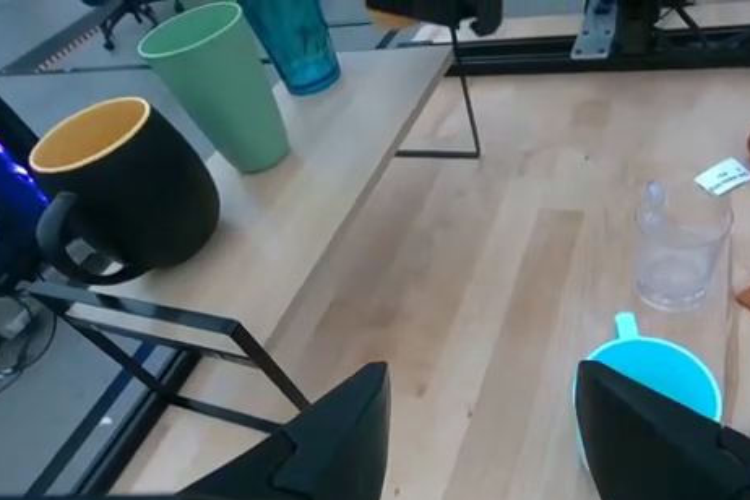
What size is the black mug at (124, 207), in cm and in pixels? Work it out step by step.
Real size: about 12.4 cm
Endpoints: (91, 107), (145, 270)
Size in the image = sqrt((145 - 91)^2 + (270 - 107)^2) = 172 px
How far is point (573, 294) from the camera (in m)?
0.494
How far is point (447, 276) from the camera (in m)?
0.545
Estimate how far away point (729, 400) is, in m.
0.398
